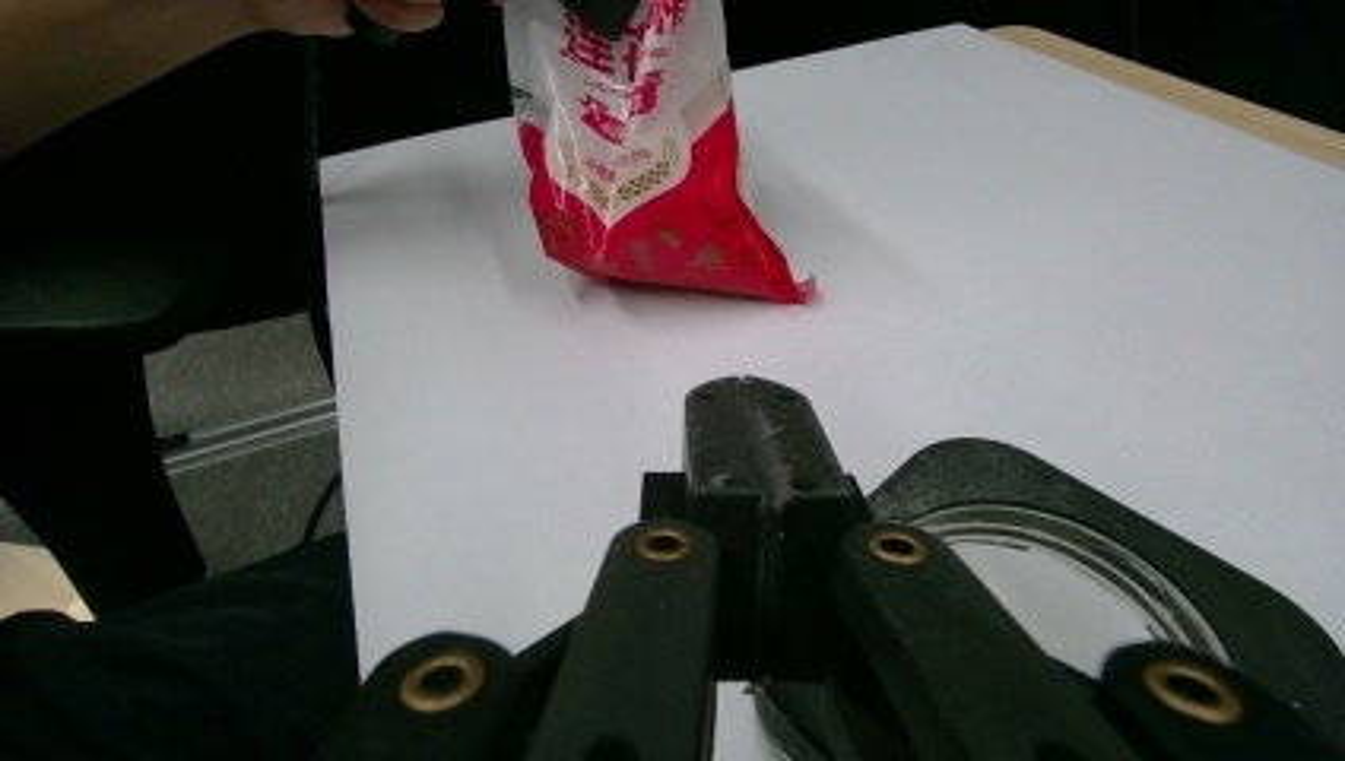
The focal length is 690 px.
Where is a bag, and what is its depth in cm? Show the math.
Location: (642, 156)
Opposite edges: (532, 174), (738, 136)
Span in the image = √((738 - 532)² + (174 - 136)²) = 209 px
Physical span ≈ 8.6 cm
Depth = focal length × physical span / span in the image = 690 × 8.6 / 209 = 28.4 cm
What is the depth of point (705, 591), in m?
0.064
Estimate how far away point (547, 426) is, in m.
0.262
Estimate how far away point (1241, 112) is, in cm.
42.2
